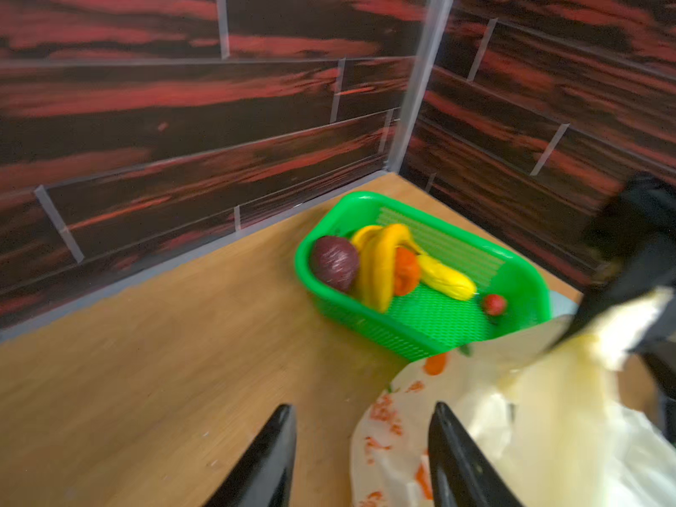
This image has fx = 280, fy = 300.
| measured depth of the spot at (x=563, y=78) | 520 millimeters |
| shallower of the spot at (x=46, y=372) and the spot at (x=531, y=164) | The spot at (x=46, y=372) |
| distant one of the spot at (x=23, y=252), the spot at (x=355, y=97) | The spot at (x=355, y=97) |
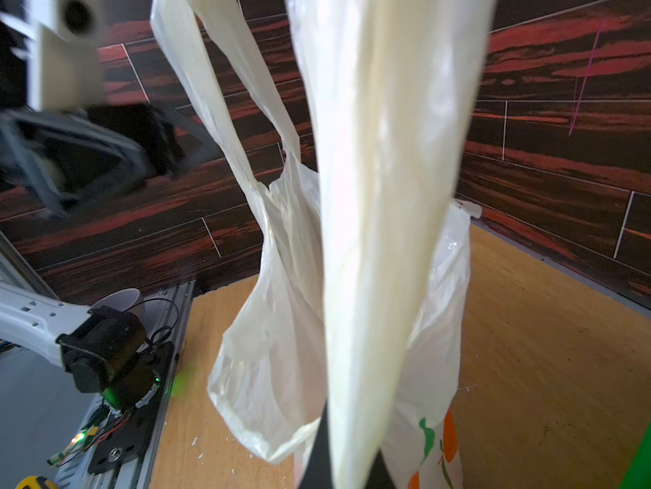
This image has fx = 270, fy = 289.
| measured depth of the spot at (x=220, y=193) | 682 millimeters |
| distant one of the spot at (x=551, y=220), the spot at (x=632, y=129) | The spot at (x=551, y=220) |
